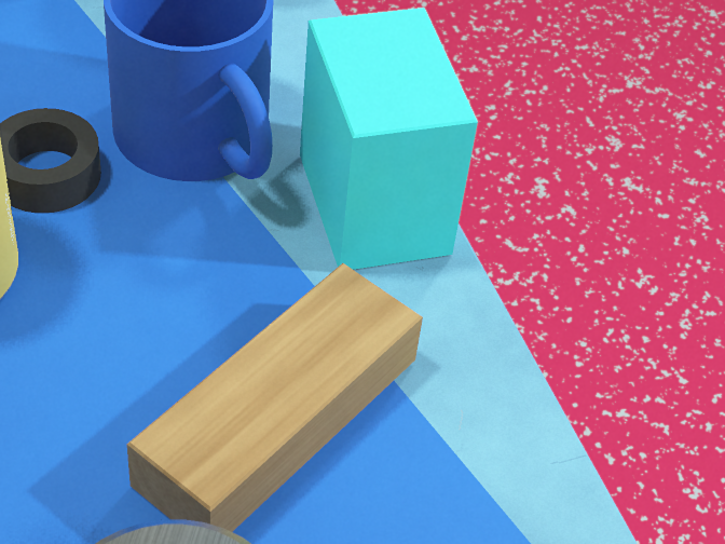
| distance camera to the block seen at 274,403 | 55 centimetres |
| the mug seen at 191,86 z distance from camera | 62 centimetres |
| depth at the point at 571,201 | 170 centimetres |
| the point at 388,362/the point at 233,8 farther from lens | the point at 233,8 |
